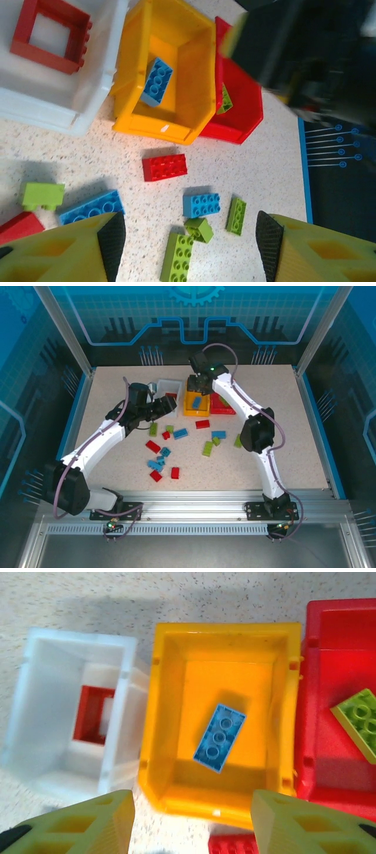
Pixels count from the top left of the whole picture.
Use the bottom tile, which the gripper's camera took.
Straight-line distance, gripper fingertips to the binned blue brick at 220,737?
My estimate: 14.6 cm.
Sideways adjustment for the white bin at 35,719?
16.5 cm to the left, approximately.
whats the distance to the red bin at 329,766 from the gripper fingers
That's about 19.8 cm.
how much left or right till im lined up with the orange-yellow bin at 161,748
I'd say 2.7 cm to the left.
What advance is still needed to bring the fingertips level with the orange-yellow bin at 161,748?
About 11.2 cm.
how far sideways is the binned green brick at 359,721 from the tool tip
Probably 15.6 cm to the right.
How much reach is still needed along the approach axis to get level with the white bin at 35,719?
That'd be 14.7 cm.
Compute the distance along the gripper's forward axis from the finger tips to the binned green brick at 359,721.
That'd be 11.9 cm.
